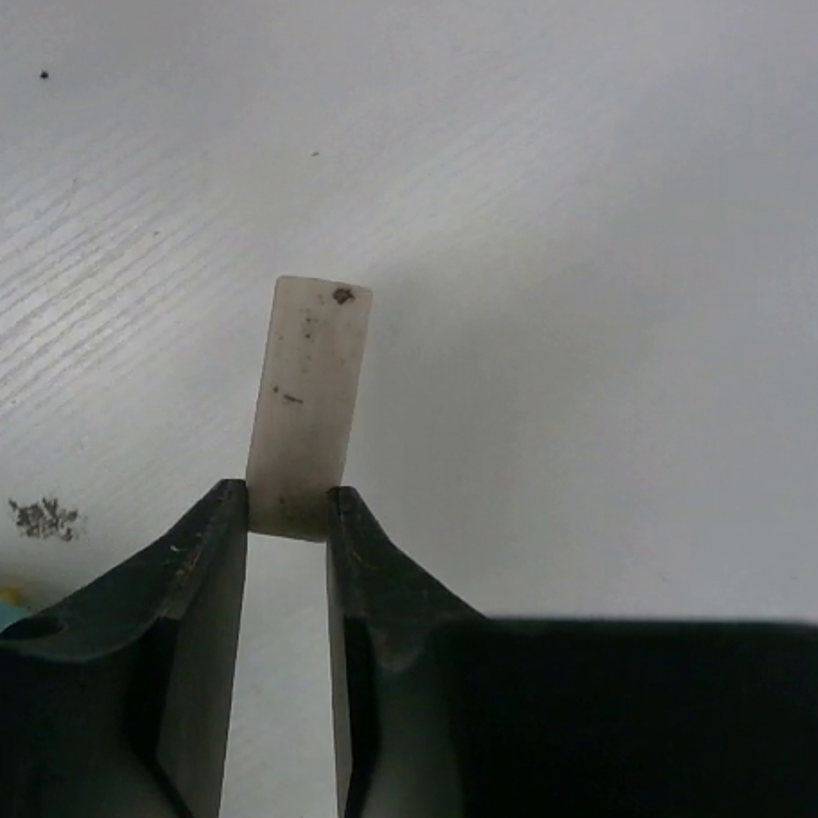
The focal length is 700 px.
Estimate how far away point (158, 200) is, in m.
0.208
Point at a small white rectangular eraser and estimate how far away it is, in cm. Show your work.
Pixel: (314, 345)
Edge pixels: (285, 535), (325, 279)
Size in pixels = √((325 - 285)² + (535 - 279)²) = 259 px
Real size ≈ 5.2 cm
Distance from the camera = focal length · real size / size in pixels = 700 · 5.2 / 259 = 14.1 cm
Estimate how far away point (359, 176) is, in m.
0.212
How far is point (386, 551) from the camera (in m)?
0.103
